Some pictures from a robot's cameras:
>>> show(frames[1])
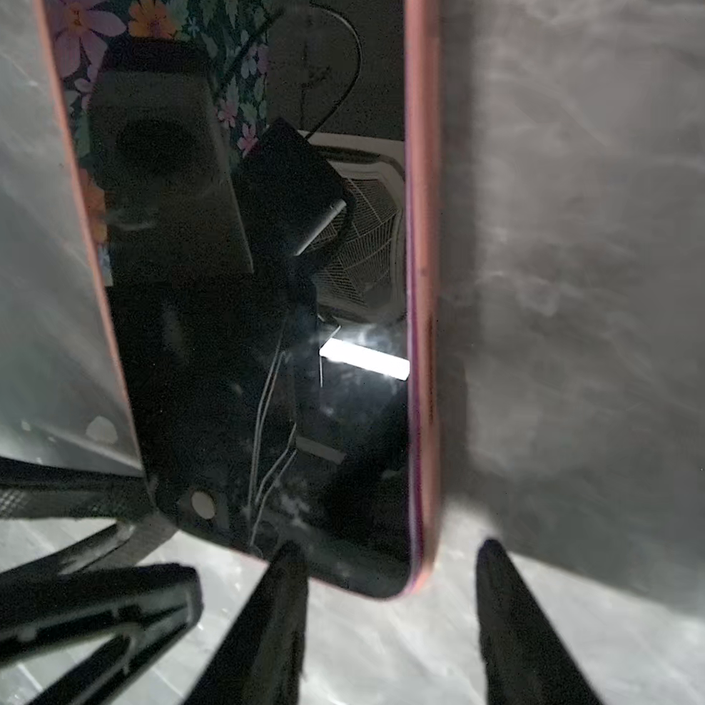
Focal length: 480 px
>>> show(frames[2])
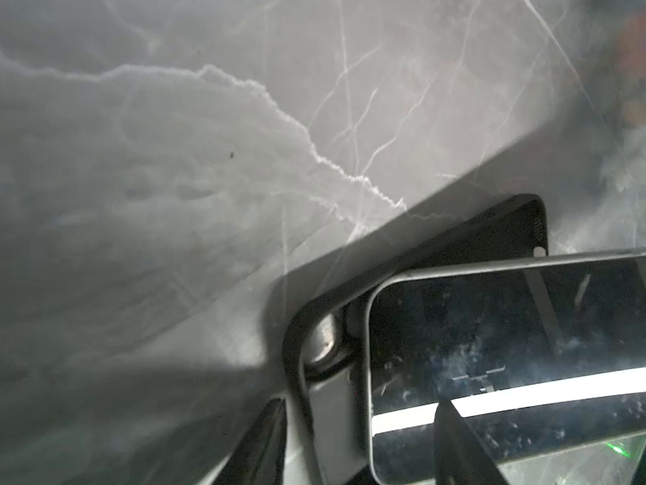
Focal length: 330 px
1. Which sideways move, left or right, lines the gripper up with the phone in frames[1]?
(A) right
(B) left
B
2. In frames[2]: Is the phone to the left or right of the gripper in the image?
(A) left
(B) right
B
